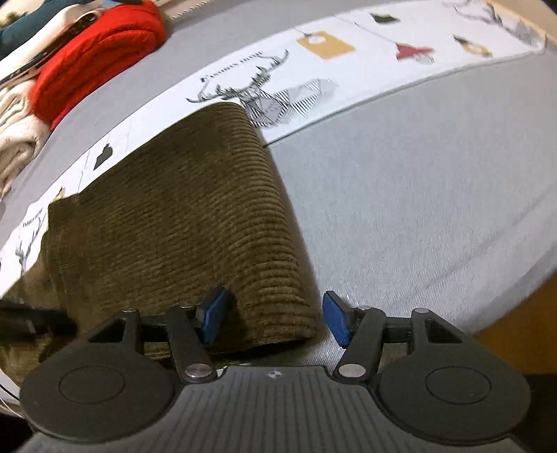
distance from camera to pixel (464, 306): 0.153m
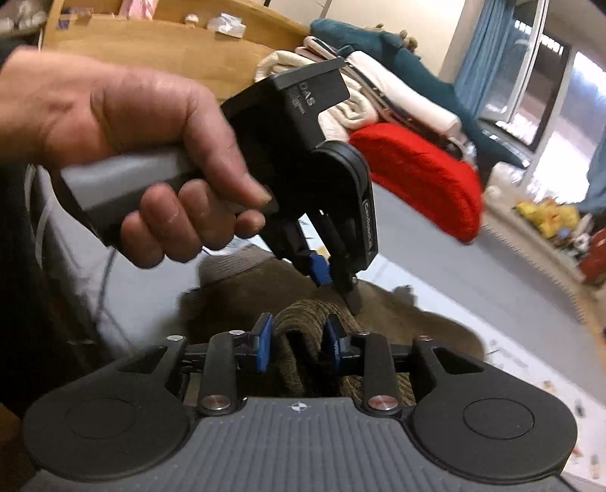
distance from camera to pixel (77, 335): 0.247m
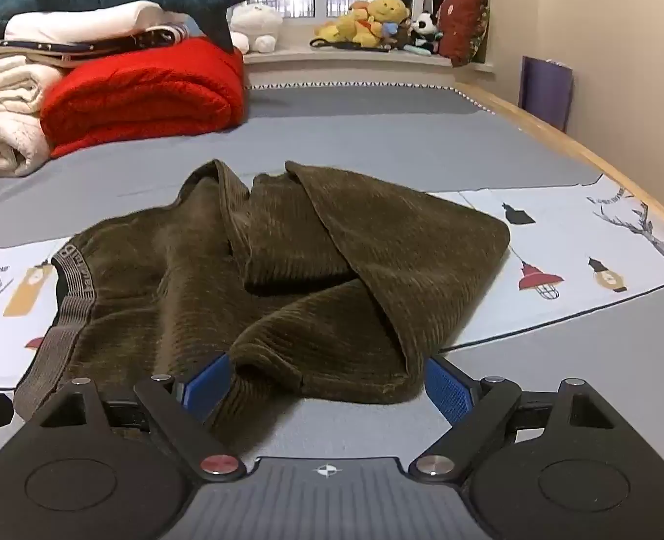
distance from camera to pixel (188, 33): 0.844m
